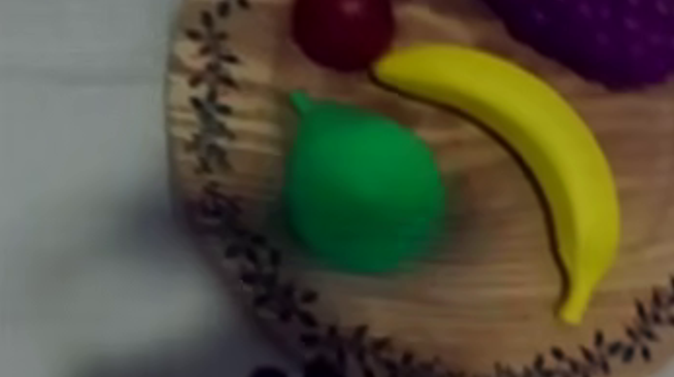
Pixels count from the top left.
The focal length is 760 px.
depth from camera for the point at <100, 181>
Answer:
0.327 m
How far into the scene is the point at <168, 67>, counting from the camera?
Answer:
0.331 m
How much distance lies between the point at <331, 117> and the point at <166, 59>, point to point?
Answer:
0.090 m
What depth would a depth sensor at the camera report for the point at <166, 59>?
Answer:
0.339 m
